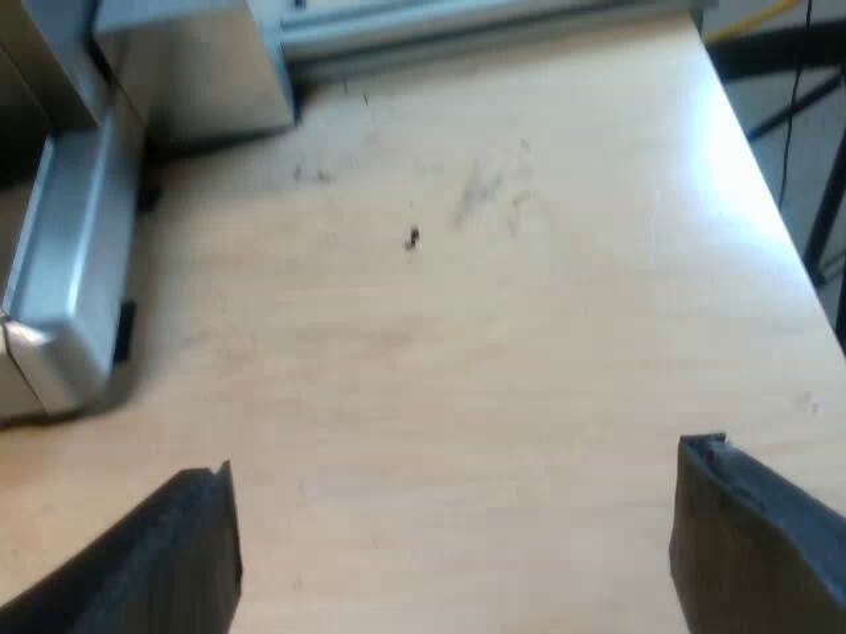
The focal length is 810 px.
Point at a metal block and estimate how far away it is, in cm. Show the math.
Pixel: (194, 66)
Edges: (115, 73), (286, 73)
Span in pixels = 286 - 115 = 171 px
Physical span ≈ 8.4 cm
Depth = focal length · physical span / span in pixels = 810 · 8.4 / 171 = 39.8 cm
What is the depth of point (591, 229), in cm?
36.6
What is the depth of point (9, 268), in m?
0.333
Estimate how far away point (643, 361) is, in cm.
32.2
